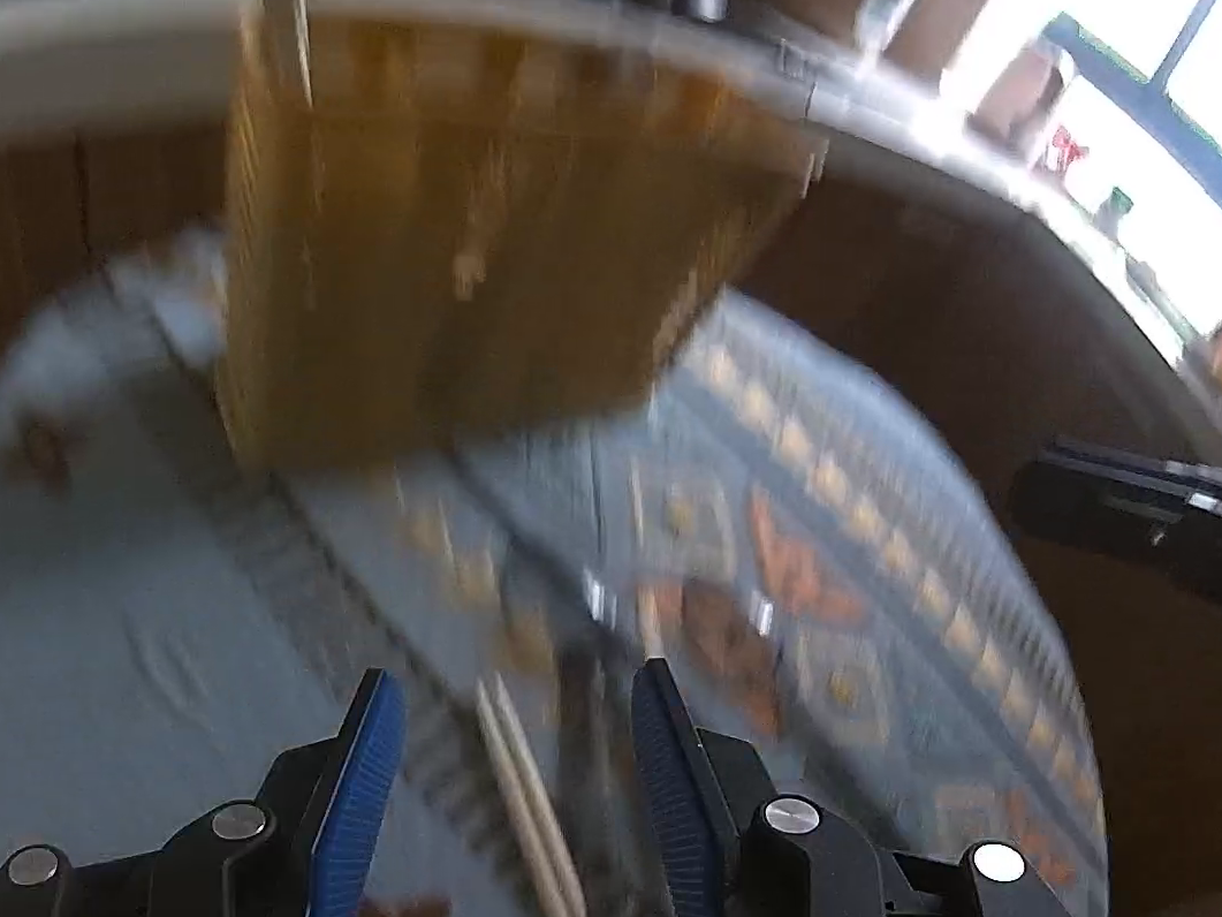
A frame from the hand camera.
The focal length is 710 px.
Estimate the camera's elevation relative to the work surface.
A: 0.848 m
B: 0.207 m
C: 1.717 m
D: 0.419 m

B

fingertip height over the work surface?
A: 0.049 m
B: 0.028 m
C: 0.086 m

C

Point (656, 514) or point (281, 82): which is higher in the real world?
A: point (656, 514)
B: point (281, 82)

B

